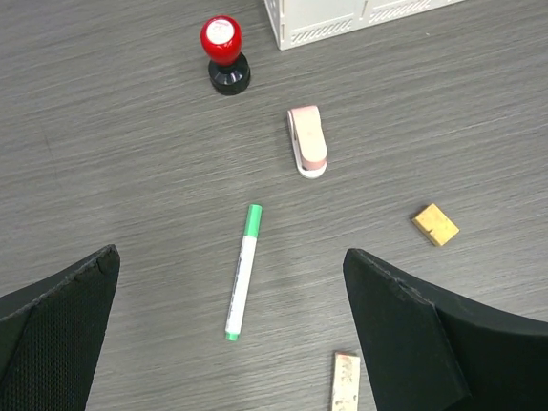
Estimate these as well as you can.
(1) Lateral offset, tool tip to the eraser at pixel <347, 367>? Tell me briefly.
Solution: 3.6 inches to the right, more or less.
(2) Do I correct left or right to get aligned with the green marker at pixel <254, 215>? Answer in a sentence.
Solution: For the green marker, it's right.
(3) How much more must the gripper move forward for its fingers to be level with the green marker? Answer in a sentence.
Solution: I'd say 5.2 inches.
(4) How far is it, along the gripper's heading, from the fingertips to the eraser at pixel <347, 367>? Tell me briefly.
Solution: About 0.5 inches, forward only.
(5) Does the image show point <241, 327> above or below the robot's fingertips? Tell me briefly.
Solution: Point <241, 327> appears below the robot's fingertips in the image.
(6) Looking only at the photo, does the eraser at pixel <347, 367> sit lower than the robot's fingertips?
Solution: Yes.
